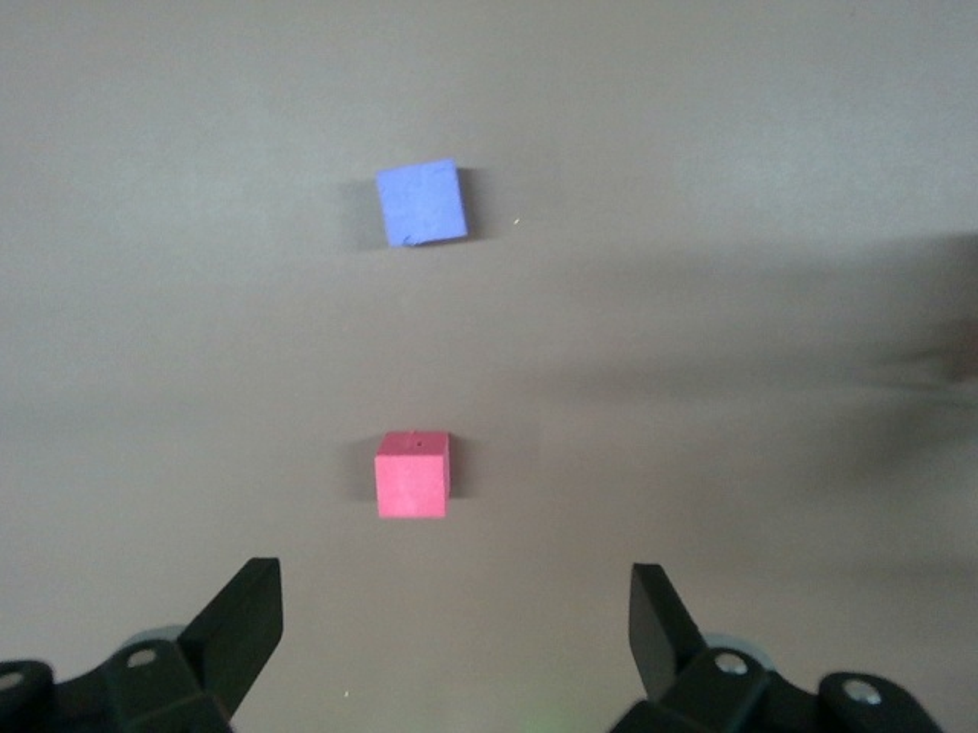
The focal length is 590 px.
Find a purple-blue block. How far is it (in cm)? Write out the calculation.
Pixel: (419, 194)
Edges: (382, 210), (460, 197)
Apparent size = sqrt((460 - 382)**2 + (210 - 197)**2) = 79 px
Real size ~ 6.2 cm
Depth = focal length * real size / apparent size = 590 * 6.2 / 79 = 46.3 cm
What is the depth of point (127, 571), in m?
0.606
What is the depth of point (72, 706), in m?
0.100
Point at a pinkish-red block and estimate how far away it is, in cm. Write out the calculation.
Pixel: (413, 458)
Edges: (411, 431), (411, 516)
Apparent size = 516 - 431 = 85 px
Real size ~ 7.9 cm
Depth = focal length * real size / apparent size = 590 * 7.9 / 85 = 54.8 cm
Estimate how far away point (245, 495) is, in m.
0.586
